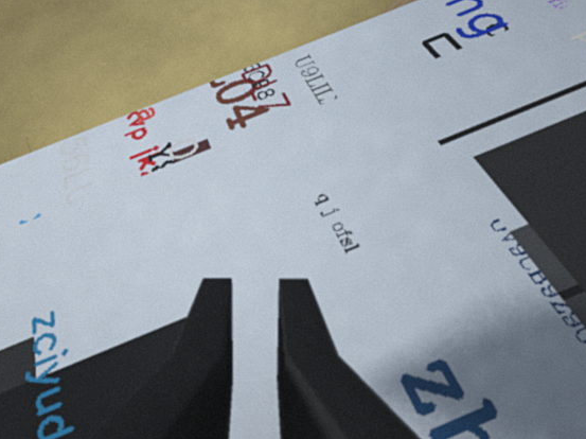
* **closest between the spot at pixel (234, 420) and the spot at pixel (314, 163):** The spot at pixel (234, 420)
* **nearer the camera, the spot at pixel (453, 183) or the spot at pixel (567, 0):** The spot at pixel (453, 183)
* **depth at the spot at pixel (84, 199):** 0.157 meters
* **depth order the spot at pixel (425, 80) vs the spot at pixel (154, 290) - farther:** The spot at pixel (425, 80)
